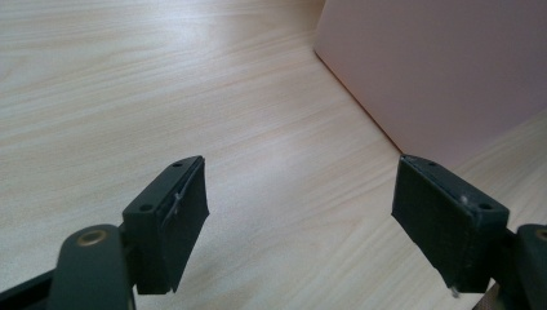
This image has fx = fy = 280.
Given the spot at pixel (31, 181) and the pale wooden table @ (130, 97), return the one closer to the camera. spot at pixel (31, 181)
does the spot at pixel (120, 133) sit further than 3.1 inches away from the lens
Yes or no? yes
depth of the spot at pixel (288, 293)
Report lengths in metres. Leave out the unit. 0.139
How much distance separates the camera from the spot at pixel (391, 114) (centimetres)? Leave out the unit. 19.0
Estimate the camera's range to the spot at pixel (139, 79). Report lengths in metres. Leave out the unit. 0.182
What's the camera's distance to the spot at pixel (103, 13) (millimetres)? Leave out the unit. 203
